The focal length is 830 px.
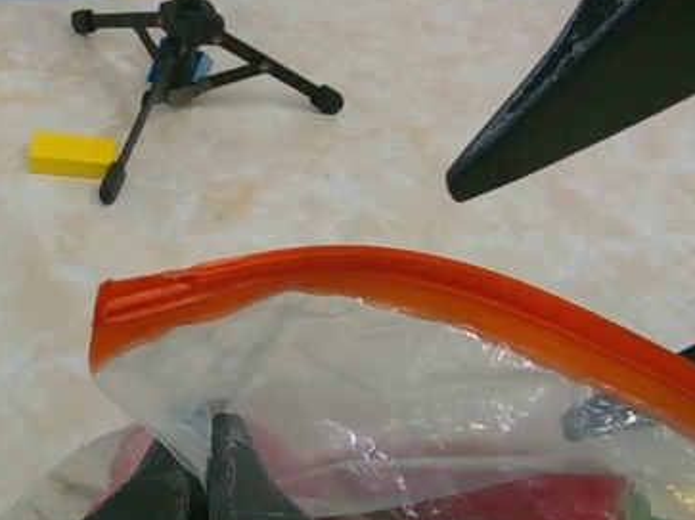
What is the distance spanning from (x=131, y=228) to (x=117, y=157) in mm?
62

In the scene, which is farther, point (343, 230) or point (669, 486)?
point (343, 230)

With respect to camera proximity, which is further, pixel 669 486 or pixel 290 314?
pixel 669 486

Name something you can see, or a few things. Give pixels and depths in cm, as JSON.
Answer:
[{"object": "red chili", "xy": [548, 515], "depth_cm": 16.0}, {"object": "zipper", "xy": [452, 299], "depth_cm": 13.5}, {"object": "zip-top bag", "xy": [510, 413], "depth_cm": 15.1}]

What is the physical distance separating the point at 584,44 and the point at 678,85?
0.035m

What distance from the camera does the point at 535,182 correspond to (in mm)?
588

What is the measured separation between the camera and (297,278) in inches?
4.81

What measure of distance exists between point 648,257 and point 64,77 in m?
0.394

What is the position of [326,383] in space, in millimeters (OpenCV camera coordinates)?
(-4, 21, 139)

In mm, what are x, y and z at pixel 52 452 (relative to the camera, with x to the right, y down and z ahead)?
(-127, 83, 336)

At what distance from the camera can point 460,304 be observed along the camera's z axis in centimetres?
13.6

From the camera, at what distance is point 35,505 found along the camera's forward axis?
0.310m

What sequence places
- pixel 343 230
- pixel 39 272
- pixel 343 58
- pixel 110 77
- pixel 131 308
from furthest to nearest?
pixel 343 58
pixel 110 77
pixel 343 230
pixel 39 272
pixel 131 308

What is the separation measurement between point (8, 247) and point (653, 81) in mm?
328

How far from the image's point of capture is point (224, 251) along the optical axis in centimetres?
45.8

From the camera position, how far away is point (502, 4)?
31.22 inches

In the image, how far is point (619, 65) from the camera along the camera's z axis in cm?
18.7

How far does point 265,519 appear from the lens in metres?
0.092
